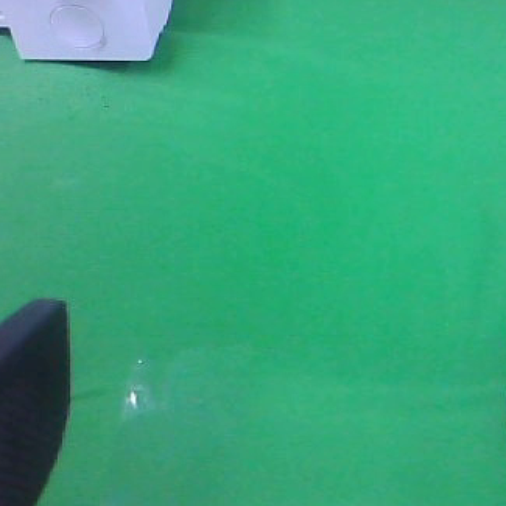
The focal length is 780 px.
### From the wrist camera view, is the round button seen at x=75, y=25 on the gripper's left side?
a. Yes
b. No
a.

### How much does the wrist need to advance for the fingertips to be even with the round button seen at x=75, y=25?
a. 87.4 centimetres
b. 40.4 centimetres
b.

